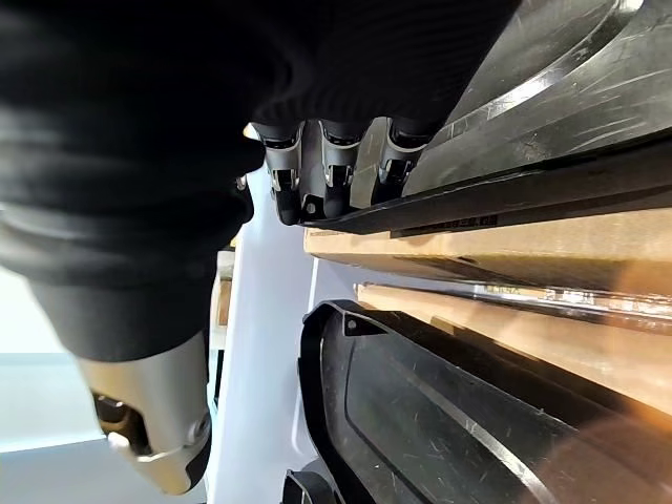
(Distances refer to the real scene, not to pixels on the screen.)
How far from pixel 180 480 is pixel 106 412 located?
0.105 ft

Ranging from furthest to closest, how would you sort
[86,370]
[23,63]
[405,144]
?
[405,144] → [86,370] → [23,63]

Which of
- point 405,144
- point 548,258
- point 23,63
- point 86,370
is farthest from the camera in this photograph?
point 405,144

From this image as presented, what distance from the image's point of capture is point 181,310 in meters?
0.065

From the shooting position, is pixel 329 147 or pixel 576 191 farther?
pixel 329 147

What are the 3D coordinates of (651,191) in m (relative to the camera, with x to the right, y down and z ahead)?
(0.071, -0.017, 0.071)

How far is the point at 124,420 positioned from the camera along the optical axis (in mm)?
74

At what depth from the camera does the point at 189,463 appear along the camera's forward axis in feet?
0.287

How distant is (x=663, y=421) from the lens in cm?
9.5

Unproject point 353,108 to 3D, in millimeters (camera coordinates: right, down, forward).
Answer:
(8, -39, 81)

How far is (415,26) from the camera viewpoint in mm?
59

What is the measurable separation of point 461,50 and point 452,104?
2.2cm

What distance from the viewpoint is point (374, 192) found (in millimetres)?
171

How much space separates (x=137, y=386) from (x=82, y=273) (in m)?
0.029

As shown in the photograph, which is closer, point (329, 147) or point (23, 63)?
point (23, 63)

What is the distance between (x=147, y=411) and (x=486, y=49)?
0.106 meters

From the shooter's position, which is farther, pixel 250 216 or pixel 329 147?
pixel 329 147

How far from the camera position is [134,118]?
0.045m

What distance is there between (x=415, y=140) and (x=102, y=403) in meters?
0.122

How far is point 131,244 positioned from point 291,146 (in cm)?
10.4

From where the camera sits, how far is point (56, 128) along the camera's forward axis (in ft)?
0.137

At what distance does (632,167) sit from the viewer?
2.52 inches

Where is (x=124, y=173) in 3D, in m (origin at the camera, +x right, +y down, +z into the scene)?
(-0.028, -0.014, 0.047)
